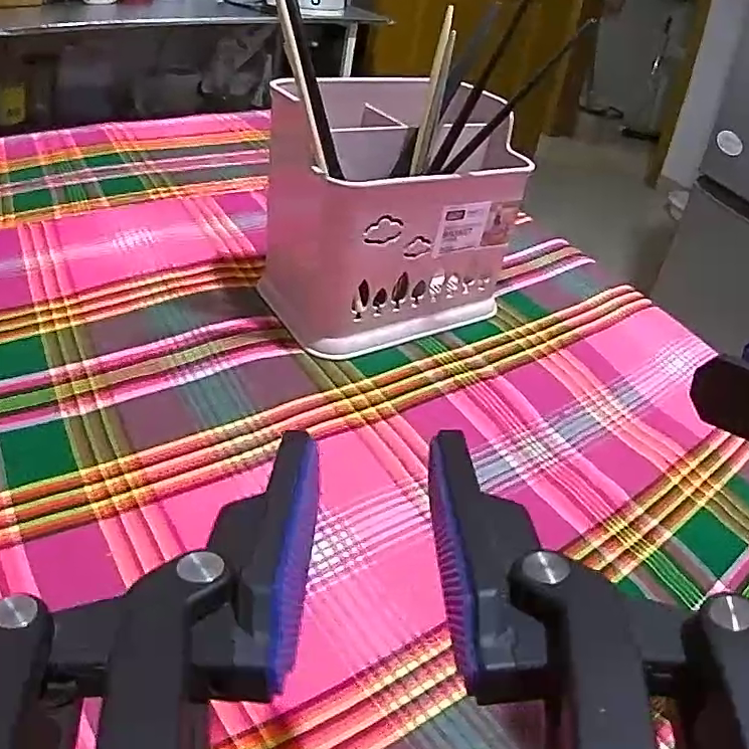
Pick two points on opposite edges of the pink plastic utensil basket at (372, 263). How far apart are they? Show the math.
True size ≈ 15.4 cm
Edges: (268, 211), (512, 227)
Apparent size = sqrt((512 - 268)^2 + (227 - 211)^2) = 245 px
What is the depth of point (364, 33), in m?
1.610
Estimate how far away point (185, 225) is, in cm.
46.0
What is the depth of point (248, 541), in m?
0.082
